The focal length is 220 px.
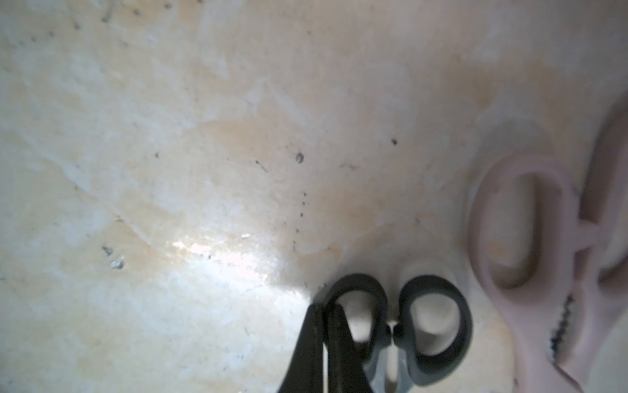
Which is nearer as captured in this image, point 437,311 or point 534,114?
point 534,114

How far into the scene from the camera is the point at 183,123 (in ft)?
0.248

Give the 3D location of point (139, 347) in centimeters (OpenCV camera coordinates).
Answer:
(-8.4, 6.7, 10.3)

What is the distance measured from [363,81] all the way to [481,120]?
4.1 cm

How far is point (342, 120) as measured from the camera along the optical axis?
0.075 meters

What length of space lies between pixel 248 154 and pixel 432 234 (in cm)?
7.4

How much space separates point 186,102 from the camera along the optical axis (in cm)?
7.4

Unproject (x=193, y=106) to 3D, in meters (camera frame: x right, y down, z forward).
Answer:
(-0.042, -0.027, 0.074)

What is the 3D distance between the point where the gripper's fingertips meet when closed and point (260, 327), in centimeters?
2.7

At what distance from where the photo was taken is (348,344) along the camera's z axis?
0.070 m

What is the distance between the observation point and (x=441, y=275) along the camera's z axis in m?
0.088

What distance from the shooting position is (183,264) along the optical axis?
9.0 centimetres

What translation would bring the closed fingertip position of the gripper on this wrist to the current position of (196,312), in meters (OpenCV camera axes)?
(-0.054, -0.002, 0.001)

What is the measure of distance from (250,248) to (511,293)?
10.5cm

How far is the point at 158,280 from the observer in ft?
0.304

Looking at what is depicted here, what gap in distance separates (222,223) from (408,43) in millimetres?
86

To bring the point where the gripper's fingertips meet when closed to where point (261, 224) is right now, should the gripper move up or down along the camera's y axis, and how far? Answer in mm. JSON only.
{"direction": "up", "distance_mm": 39}

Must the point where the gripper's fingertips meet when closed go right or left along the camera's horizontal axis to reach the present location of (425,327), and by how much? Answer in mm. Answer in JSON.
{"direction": "right", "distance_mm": 46}

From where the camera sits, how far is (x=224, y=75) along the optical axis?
71 millimetres

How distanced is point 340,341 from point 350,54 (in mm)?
85

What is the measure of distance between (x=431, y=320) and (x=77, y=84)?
155mm

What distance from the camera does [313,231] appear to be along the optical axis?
0.085 m

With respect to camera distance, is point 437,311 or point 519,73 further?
point 437,311

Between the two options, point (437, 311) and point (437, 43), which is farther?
point (437, 311)

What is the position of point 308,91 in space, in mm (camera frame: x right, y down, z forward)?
(-3, -31, 72)
